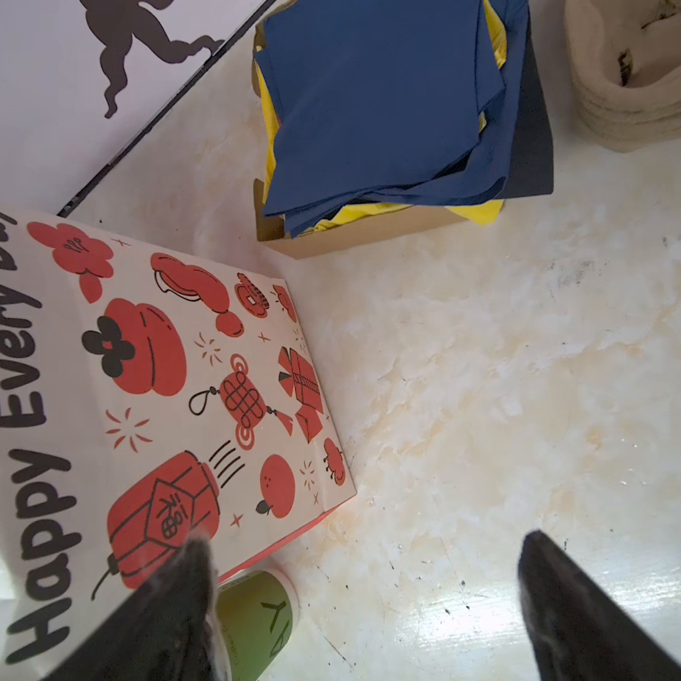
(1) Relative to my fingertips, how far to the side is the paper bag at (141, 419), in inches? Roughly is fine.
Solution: 4 inches to the left
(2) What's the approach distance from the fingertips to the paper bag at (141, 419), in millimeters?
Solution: 96 millimeters
